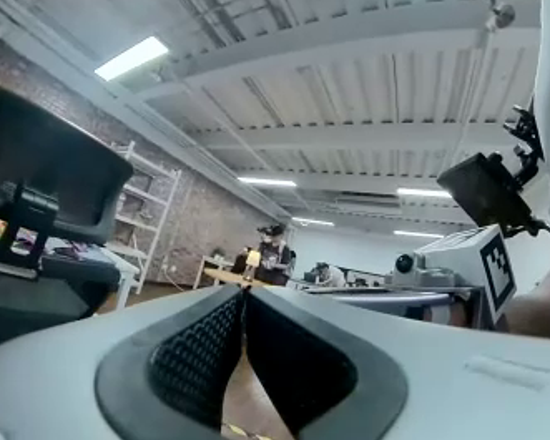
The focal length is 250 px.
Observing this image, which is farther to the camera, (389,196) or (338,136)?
(389,196)

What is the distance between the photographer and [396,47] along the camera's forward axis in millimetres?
1513

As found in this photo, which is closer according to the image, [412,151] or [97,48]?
[97,48]

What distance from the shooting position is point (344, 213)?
17.244ft

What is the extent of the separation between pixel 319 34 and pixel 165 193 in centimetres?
355.9

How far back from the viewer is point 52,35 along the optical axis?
1.642 meters

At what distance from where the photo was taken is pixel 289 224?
5.707 metres

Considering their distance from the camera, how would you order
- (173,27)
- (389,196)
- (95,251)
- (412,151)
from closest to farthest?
(95,251)
(173,27)
(412,151)
(389,196)

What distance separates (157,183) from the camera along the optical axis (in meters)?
3.993

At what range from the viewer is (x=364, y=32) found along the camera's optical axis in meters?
1.516

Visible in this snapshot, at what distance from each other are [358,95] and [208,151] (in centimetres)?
312.9

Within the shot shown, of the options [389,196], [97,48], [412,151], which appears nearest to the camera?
[97,48]

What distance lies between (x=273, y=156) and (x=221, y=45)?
2770 mm

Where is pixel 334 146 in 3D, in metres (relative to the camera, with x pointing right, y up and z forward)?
(0.841, 0.986, 3.342)

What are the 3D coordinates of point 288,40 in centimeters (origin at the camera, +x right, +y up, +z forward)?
(15.4, 153.1, 182.0)

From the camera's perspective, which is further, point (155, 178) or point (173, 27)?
point (155, 178)

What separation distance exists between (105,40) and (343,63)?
9.688 ft

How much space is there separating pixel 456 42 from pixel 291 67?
4.395 feet

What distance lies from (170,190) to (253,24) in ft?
10.454

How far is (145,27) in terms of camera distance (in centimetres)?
198.7

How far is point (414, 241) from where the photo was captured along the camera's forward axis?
4722 millimetres

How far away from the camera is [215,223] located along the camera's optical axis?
564.0 cm

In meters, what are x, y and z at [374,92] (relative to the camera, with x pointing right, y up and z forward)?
(1.139, 1.363, 2.472)
